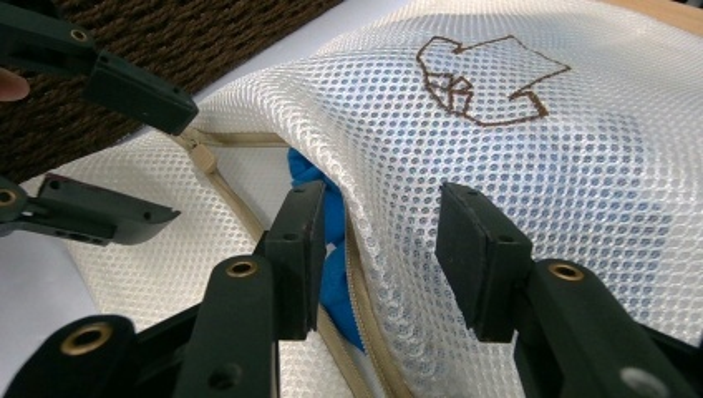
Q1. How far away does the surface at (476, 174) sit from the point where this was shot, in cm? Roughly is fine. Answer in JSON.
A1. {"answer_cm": 12}

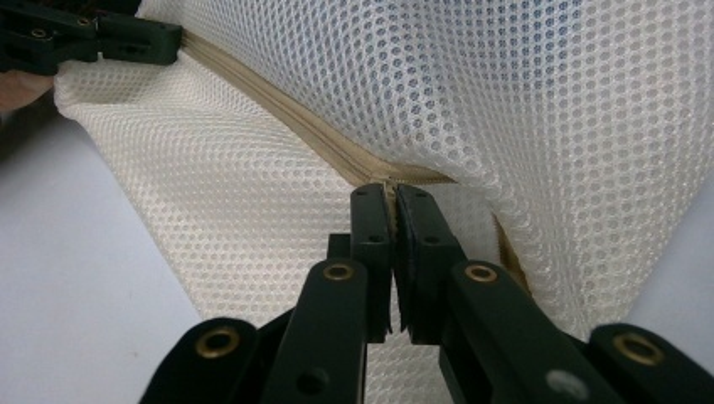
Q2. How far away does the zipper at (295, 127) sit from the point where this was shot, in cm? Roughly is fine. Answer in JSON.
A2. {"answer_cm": 16}

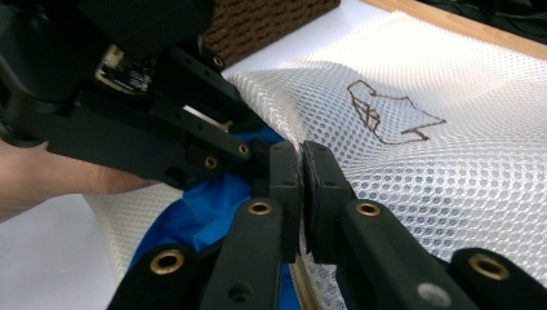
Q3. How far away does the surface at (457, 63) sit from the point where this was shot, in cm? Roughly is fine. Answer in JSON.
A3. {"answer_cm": 28}

